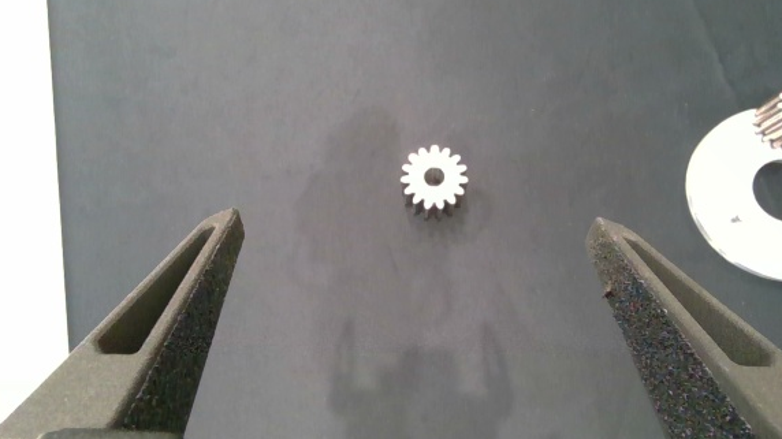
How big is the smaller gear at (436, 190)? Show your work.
True size ~ 4.9 cm
Opposite edges: (428, 150), (441, 212)
Apparent size = sqrt((441 - 428)**2 + (212 - 150)**2) = 63 px
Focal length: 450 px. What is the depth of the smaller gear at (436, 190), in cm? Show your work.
Depth = focal length * true size / apparent size = 450 * 4.9 / 63 = 35.0 cm
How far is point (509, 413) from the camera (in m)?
0.331
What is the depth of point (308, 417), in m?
0.341
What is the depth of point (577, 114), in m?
0.373
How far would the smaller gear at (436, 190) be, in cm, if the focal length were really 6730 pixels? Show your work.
Depth = focal length * true size / apparent size = 6730 * 4.9 / 63 = 523.4 cm
